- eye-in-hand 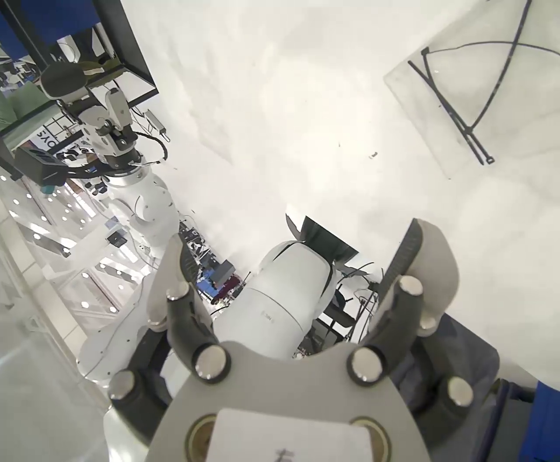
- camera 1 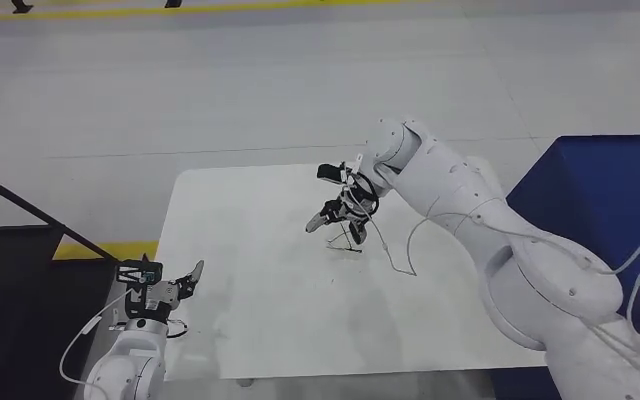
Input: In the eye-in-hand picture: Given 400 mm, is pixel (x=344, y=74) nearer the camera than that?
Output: Yes
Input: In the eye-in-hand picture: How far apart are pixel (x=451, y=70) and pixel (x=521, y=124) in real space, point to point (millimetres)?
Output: 63 mm
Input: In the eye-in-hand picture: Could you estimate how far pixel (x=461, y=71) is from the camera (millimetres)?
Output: 141 mm
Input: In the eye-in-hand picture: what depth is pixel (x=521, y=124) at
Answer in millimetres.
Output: 138 mm
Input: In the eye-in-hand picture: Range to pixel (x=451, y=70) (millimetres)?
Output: 143 mm
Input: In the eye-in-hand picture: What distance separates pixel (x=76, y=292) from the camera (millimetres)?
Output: 4430 mm
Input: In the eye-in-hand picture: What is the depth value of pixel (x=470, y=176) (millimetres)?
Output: 186 mm
